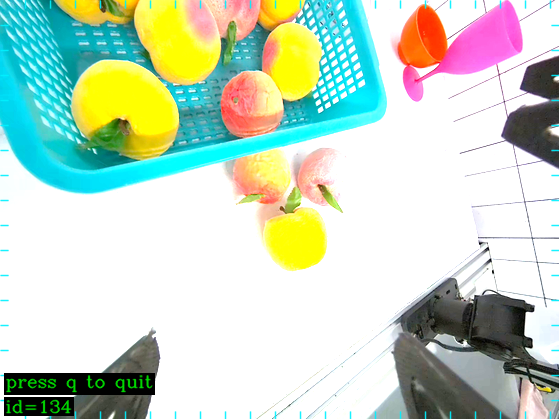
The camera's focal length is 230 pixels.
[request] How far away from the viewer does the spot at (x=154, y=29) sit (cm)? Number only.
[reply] 20.7
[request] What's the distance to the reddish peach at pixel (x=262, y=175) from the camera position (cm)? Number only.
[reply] 24.7
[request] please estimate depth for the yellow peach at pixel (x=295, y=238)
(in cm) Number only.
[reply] 25.5
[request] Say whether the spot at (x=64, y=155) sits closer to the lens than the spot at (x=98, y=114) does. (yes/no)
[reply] Yes.
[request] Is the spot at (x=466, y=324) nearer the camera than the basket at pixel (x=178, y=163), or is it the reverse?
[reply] basket at pixel (x=178, y=163)
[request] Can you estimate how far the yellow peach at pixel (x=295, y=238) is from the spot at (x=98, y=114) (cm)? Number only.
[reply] 20.1
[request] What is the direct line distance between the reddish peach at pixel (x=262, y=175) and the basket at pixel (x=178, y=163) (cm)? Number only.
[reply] 9.7
